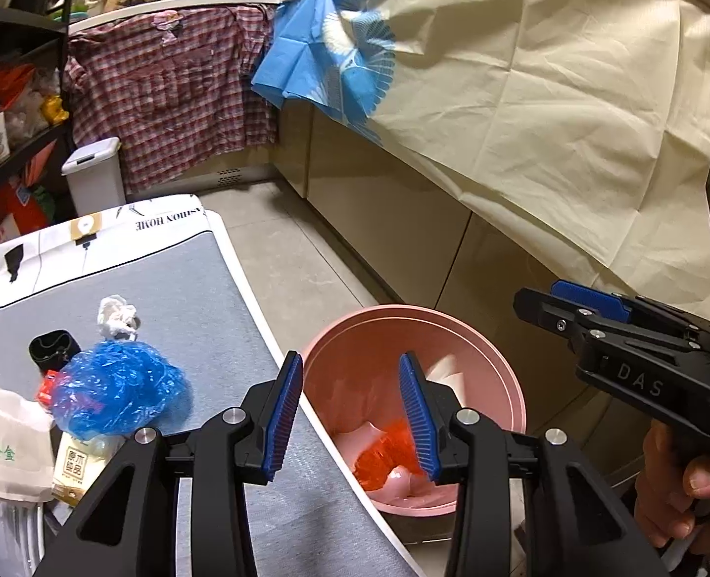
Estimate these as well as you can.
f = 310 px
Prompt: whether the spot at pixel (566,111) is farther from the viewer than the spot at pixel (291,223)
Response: no

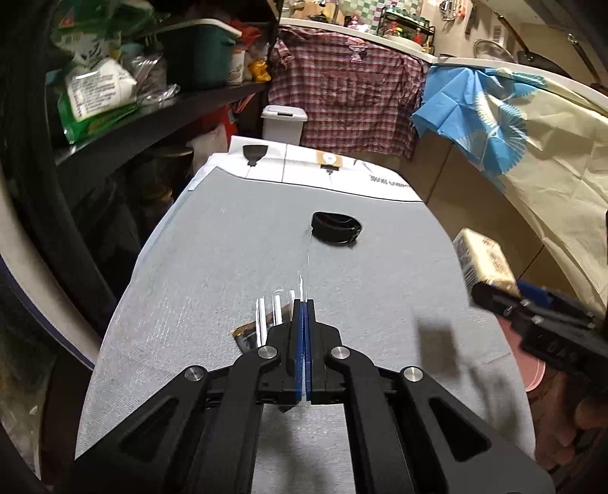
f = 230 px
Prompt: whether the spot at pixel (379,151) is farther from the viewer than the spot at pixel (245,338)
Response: yes

